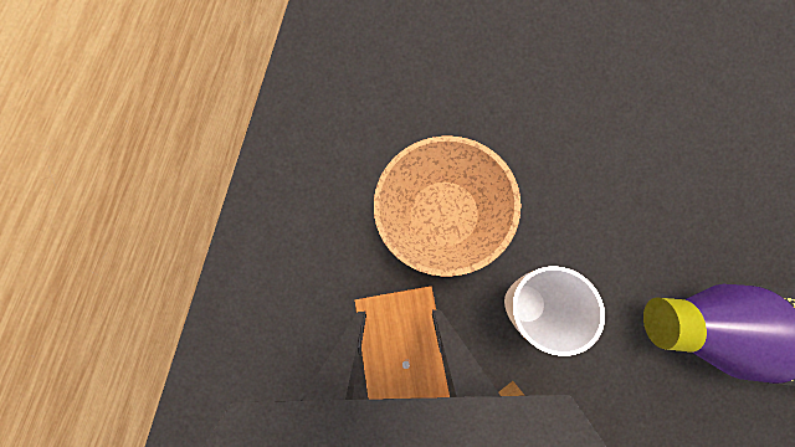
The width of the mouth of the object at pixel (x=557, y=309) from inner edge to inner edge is 0.041 m.
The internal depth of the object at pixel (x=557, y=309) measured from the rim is 0.058 m.
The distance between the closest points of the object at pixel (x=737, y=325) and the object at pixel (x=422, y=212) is 0.093 m.
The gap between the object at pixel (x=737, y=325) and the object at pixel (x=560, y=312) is 0.050 m.
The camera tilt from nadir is 14°.
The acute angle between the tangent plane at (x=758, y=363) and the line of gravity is 43°.
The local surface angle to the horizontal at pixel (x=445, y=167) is 56°.
